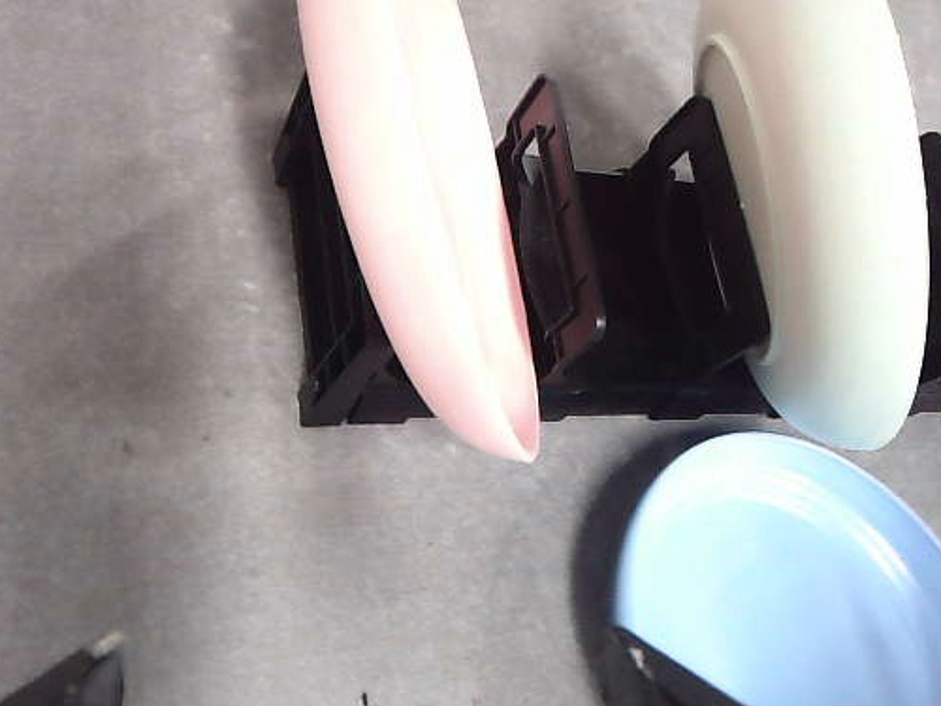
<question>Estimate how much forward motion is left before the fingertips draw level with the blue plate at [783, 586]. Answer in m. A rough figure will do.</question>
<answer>0.23 meters.</answer>
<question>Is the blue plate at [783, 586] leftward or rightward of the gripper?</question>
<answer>Right.</answer>
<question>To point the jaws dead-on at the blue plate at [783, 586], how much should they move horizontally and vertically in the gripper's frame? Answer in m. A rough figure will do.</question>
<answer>0.18 meters to the right, 0.11 meters down.</answer>
